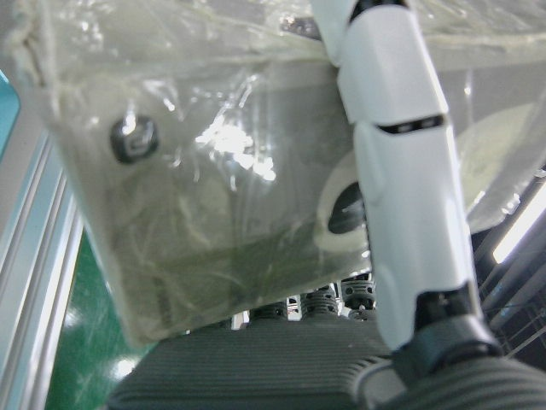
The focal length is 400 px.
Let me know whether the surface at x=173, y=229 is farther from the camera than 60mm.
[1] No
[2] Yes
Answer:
[2] Yes
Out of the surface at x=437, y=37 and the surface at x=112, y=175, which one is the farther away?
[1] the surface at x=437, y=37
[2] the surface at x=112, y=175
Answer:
[1] the surface at x=437, y=37
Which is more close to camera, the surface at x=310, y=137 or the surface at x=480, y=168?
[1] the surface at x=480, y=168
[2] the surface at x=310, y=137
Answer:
[2] the surface at x=310, y=137
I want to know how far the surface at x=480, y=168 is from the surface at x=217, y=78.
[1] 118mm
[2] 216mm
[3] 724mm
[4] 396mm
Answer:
[1] 118mm
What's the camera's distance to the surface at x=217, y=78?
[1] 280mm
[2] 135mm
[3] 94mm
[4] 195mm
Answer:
[3] 94mm
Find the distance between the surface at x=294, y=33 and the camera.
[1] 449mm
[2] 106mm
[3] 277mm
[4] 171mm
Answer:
[2] 106mm
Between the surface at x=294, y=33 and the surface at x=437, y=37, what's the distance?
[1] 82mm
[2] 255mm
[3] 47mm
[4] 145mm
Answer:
[3] 47mm
